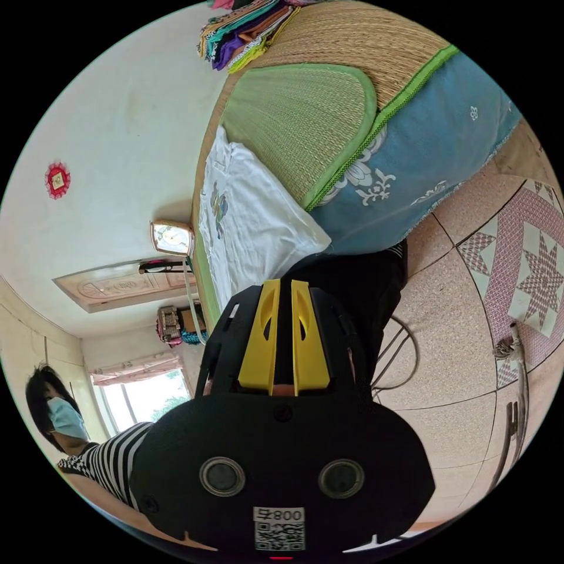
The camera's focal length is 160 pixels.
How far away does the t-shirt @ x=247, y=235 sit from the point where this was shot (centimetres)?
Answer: 35.4
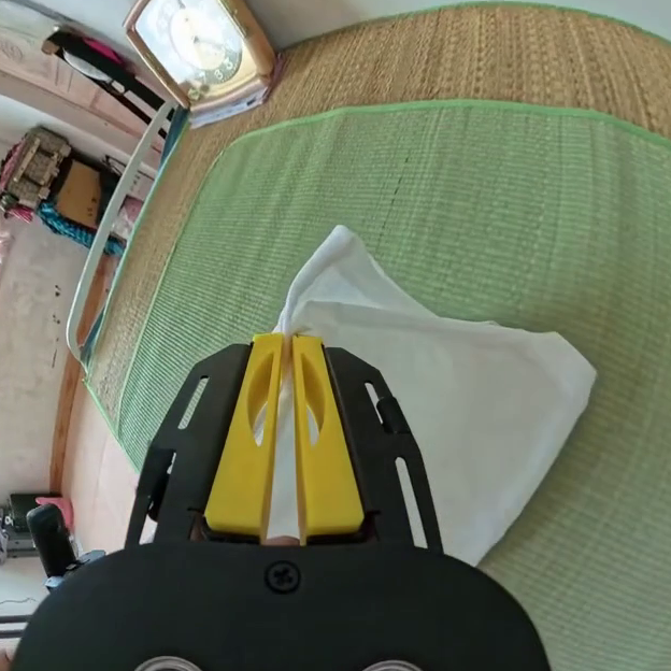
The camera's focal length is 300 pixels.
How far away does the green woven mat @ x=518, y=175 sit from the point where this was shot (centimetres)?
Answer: 27.8
